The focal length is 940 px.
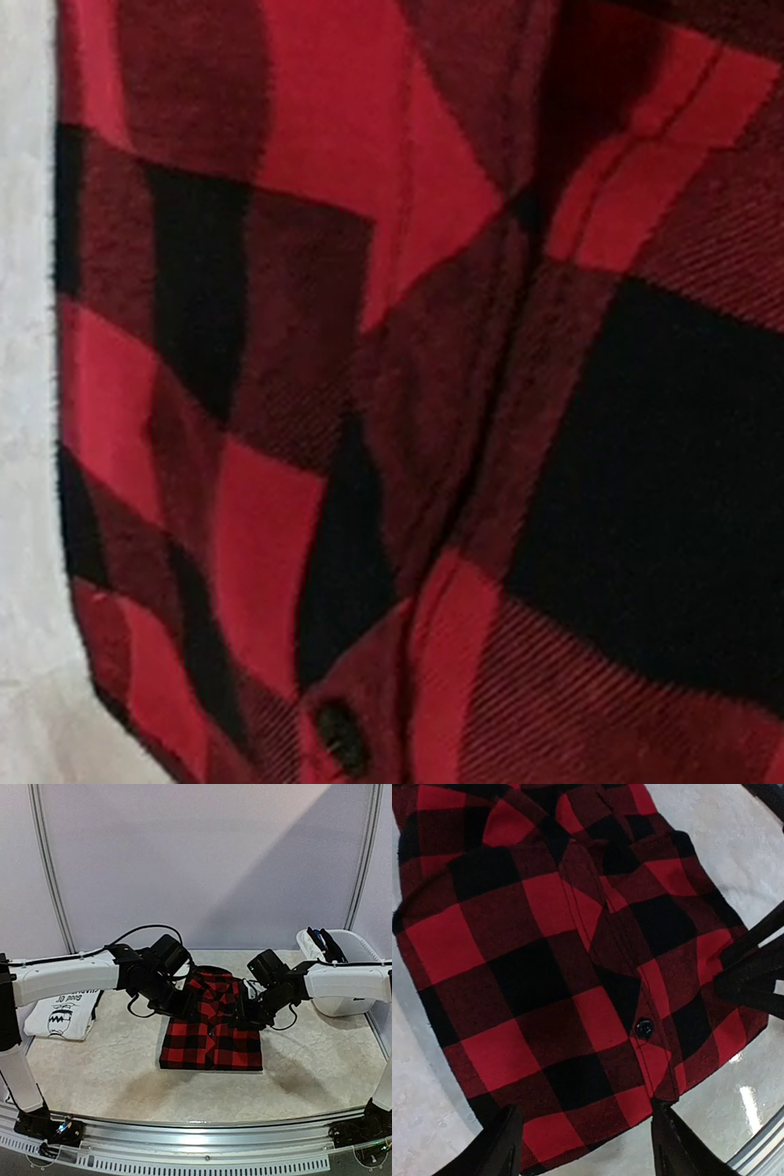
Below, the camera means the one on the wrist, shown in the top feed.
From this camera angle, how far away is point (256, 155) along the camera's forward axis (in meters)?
0.137

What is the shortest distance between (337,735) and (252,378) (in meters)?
0.057

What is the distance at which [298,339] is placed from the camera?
0.455ft

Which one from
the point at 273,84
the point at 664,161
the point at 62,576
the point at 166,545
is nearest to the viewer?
the point at 664,161

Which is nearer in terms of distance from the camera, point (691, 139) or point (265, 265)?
point (691, 139)

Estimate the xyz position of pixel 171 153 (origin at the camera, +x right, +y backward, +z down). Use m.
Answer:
(-0.038, -0.153, -0.040)

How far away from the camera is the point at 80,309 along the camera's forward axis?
20.3cm

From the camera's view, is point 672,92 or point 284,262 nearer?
point 672,92

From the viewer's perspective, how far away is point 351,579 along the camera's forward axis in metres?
0.133

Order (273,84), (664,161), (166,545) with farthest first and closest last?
(166,545), (273,84), (664,161)

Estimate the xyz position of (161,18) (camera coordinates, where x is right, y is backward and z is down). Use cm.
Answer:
(-4.0, -14.4, -6.1)

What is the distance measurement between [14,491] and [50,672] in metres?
0.069

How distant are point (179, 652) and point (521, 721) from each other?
0.385ft

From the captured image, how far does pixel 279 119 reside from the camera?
0.133 meters

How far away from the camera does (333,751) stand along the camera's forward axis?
0.465ft

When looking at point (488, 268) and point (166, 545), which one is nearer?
point (488, 268)

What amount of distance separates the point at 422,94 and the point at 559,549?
2.31 inches

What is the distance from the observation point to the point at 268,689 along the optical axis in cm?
15.3

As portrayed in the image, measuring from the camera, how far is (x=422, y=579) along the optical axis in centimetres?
12.3

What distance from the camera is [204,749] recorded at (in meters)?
0.213

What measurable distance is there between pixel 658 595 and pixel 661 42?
0.230 feet

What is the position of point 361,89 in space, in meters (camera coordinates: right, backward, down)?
(-0.005, -0.122, -0.040)

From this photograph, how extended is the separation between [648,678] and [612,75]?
7.5 centimetres
